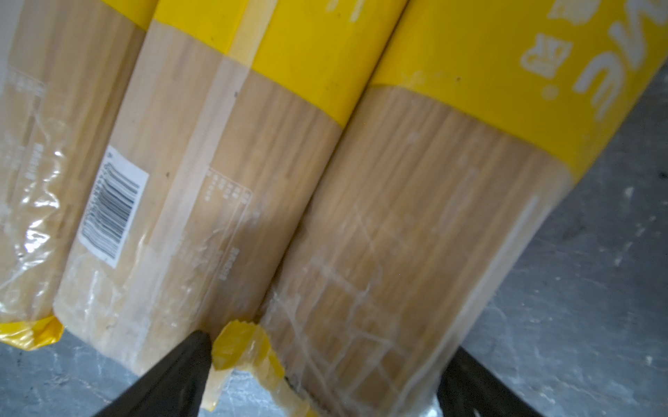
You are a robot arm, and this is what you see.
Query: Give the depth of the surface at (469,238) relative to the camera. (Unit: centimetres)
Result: Roughly 7.2 cm from the viewpoint.
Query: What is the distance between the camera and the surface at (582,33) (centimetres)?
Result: Its depth is about 6.3 cm.
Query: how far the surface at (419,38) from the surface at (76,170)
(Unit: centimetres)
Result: About 13.5 cm, straight-line.
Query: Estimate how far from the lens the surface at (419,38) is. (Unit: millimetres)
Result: Roughly 76 mm from the viewpoint.
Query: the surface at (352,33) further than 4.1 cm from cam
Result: Yes
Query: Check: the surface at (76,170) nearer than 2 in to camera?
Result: No
